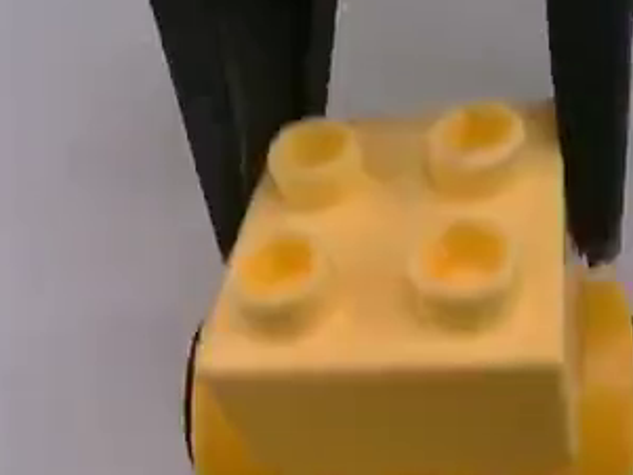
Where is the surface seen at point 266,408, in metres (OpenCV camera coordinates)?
(-0.005, 0.018, 0.084)

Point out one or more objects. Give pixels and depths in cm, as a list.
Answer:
- pale brick [392, 419]: 8.2 cm

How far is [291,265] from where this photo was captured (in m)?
0.086

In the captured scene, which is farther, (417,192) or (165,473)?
(165,473)

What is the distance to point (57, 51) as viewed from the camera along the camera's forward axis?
221mm

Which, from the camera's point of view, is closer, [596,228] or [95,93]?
[596,228]

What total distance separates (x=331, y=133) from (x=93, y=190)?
9.9 cm

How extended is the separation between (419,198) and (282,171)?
15 millimetres

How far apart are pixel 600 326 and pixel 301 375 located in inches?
1.76

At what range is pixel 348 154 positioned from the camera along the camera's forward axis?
0.301 feet

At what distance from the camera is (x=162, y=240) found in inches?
6.63

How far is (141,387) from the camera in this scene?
0.144 m

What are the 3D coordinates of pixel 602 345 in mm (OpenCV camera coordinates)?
(36, 14, 101)

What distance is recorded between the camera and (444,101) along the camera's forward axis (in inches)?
7.39

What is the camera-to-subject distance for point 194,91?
9.3 centimetres

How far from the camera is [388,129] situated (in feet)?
0.333

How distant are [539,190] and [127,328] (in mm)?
92

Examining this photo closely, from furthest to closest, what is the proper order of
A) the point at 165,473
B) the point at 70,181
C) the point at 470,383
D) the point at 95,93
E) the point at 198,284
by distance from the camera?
the point at 95,93 → the point at 70,181 → the point at 198,284 → the point at 165,473 → the point at 470,383
